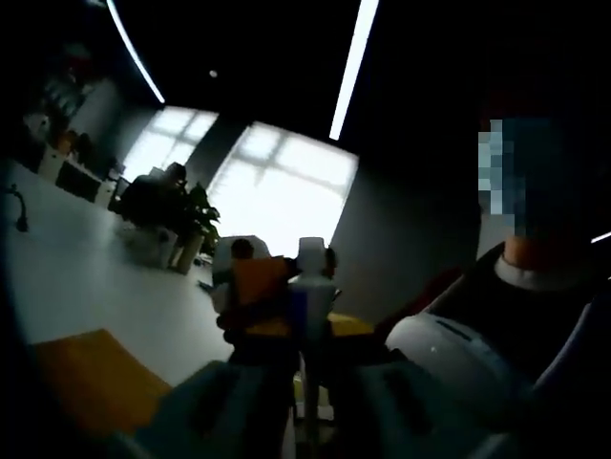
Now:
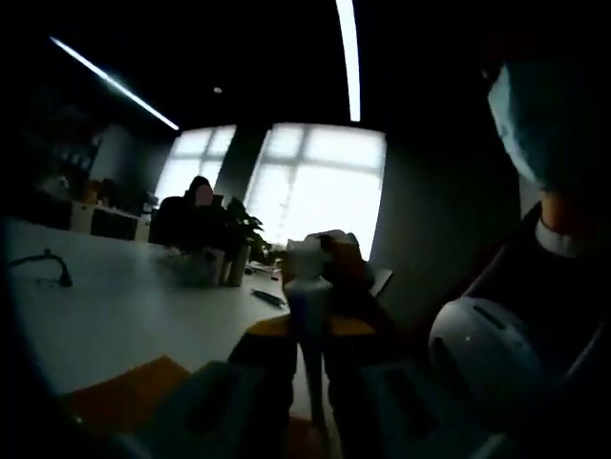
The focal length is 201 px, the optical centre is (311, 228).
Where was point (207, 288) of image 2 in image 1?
[155, 269]
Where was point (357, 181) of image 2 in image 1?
[321, 195]
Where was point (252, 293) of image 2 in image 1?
[198, 284]
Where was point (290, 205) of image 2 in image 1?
[252, 203]
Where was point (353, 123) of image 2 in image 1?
[331, 141]
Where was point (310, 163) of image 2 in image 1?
[279, 169]
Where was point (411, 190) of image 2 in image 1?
[372, 216]
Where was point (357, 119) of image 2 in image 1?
[336, 137]
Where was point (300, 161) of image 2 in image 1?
[270, 164]
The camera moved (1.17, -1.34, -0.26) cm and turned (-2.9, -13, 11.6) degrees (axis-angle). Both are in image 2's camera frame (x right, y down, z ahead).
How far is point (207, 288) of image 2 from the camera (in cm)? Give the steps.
Same point in image 1: (155, 269)
Lens distortion: too large to triangulate
Depth by eye ≈ 62.1 cm
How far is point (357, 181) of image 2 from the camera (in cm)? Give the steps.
Same point in image 1: (321, 195)
Lens distortion: small
With the camera's turn undone = (321, 195) rotated by (2.9, 13, -11.6) degrees = (360, 177)
Parallax in y = 177 - 181 = -4 px, too small to triangulate
Depth by eye ≈ 258.8 cm
